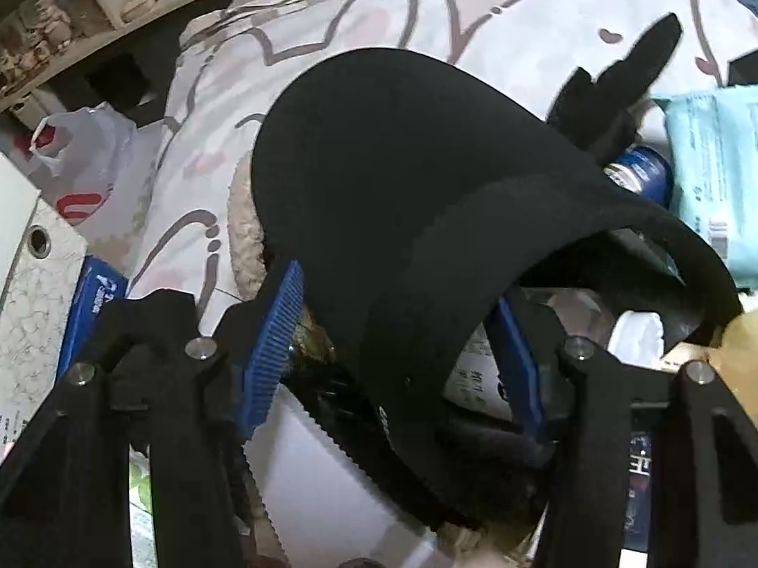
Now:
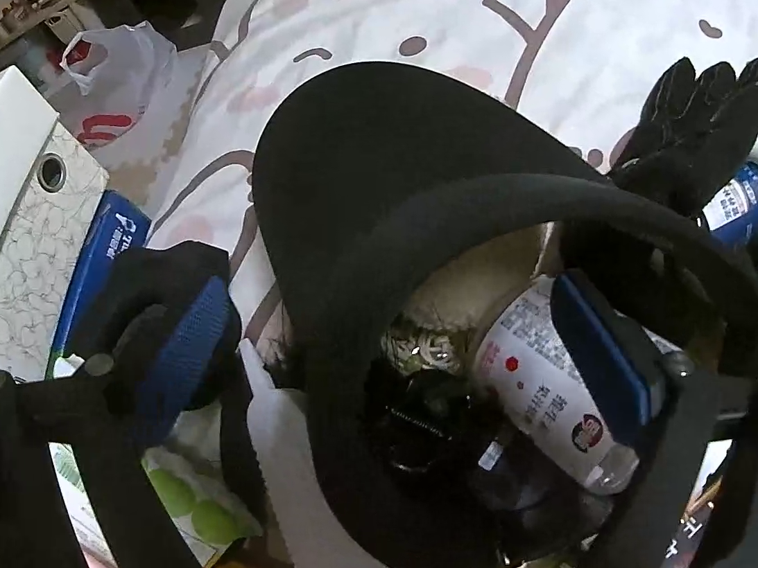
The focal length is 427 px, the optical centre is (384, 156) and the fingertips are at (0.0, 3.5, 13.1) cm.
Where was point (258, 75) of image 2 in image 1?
[206, 143]
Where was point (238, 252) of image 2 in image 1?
[204, 294]
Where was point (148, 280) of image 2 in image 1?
[130, 324]
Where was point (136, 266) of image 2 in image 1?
[120, 314]
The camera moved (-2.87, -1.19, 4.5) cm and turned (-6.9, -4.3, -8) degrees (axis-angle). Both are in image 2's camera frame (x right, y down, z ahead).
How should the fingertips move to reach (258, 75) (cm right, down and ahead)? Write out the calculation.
Same point in image 1: (206, 143)
Lens distortion: too large to triangulate
Depth ≈ 35.3 cm
Right of the camera ≈ -10.9 cm
Down from the camera ≈ -7.0 cm
From the fingertips = (right, down, depth) - fingertips = (-10.9, -7.0, 35.3) - (0.0, 3.5, 13.1) = (-10.9, -10.5, 22.2) cm
Would the fingertips close on that exact spot? no
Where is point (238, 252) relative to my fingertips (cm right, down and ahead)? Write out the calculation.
Same point in image 1: (204, 294)
Lens distortion: too large to triangulate
Depth ≈ 25.9 cm
Right of the camera ≈ -9.4 cm
Down from the camera ≈ 6.2 cm
From the fingertips = (right, down, depth) - fingertips = (-9.4, 6.2, 25.9) - (0.0, 3.5, 13.1) = (-9.4, 2.7, 12.8) cm
Would the fingertips close on that exact spot? no
